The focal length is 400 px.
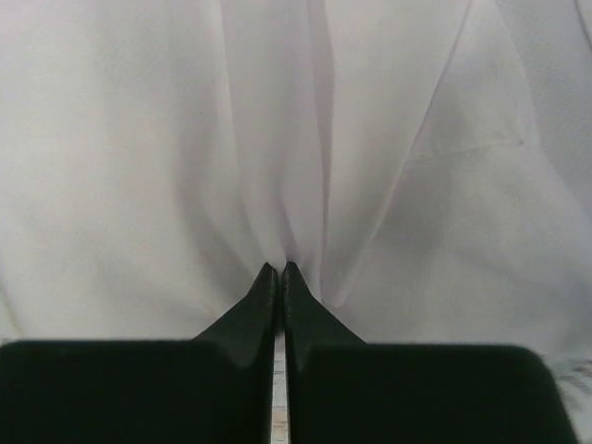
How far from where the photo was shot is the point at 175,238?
6.40 inches

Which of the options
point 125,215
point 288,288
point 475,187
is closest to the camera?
point 288,288

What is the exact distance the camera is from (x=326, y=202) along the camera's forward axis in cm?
14.5

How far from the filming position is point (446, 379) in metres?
0.032

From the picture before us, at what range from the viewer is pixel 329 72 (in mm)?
135

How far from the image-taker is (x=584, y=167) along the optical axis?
131mm

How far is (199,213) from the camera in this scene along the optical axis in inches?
6.23

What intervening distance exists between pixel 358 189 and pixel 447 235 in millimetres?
36

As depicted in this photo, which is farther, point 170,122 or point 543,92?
point 170,122

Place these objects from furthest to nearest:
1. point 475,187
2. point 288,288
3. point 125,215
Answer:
point 125,215 > point 475,187 > point 288,288

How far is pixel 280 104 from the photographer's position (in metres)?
0.140

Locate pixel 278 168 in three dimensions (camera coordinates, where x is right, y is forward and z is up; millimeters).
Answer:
(-6, 146, 19)

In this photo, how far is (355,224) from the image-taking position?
0.483ft

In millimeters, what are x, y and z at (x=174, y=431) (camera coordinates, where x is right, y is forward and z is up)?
(-9, 29, -15)

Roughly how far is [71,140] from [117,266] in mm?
55

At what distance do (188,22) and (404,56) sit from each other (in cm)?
7.7

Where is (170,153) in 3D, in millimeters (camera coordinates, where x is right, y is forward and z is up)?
(-49, 155, 27)

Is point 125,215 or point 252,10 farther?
point 125,215

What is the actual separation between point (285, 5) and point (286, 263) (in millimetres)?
88

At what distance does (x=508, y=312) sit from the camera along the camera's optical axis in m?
0.146

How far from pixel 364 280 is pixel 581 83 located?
0.310 ft

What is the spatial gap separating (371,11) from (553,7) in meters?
0.054
